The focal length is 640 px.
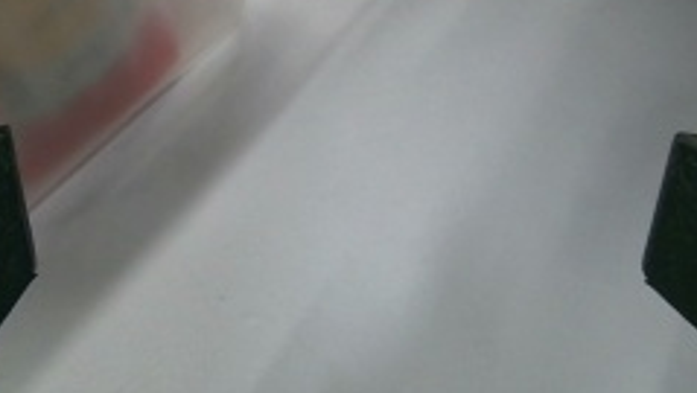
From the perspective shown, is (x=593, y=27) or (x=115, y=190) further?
(x=593, y=27)

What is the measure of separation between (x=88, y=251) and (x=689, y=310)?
0.468ft

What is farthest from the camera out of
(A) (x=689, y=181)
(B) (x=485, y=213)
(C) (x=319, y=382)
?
(B) (x=485, y=213)

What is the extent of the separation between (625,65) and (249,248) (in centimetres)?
12.8

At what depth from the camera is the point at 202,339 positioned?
15.5cm

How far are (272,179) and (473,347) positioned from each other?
0.07 m

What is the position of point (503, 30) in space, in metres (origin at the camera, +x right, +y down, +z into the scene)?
(0.051, -0.055, 0.213)

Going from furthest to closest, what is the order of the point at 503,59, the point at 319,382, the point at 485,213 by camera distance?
the point at 503,59, the point at 485,213, the point at 319,382

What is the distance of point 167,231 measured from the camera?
0.17 meters

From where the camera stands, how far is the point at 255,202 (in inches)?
6.98

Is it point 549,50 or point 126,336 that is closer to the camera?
point 126,336

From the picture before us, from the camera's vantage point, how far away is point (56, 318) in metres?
0.16

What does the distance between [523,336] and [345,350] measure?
1.62 inches

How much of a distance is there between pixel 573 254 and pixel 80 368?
125 millimetres

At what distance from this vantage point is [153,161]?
18.8 centimetres

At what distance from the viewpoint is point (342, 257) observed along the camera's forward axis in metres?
0.17

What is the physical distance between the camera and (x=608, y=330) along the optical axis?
0.498 feet

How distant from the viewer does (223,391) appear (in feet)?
0.48

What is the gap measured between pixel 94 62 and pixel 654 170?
15.5cm

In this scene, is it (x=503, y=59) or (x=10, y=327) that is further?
(x=503, y=59)

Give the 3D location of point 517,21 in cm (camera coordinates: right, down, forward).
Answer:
(5.6, -5.9, 21.5)

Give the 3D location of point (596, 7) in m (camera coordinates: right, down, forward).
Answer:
(0.083, -0.064, 0.217)

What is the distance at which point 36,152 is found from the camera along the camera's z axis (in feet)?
0.55
